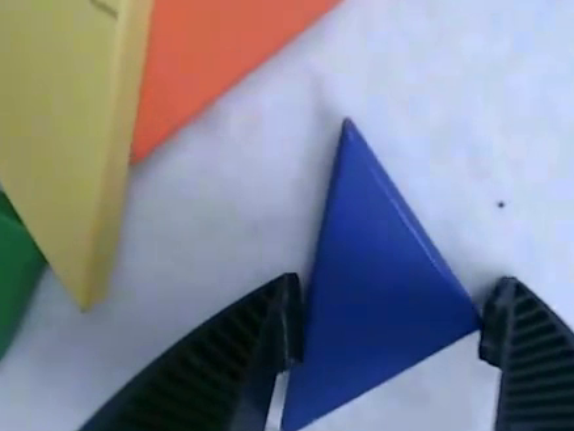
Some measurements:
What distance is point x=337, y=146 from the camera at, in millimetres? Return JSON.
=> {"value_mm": 102}
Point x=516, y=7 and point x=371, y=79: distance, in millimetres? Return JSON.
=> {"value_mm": 25}
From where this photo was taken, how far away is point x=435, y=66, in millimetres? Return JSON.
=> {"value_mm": 96}
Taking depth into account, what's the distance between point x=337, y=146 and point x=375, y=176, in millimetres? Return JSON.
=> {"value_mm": 8}
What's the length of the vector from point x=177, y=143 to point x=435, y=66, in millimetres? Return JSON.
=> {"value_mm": 47}
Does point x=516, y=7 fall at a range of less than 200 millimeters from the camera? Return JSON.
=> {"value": true}
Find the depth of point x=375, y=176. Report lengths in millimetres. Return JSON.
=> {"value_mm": 101}
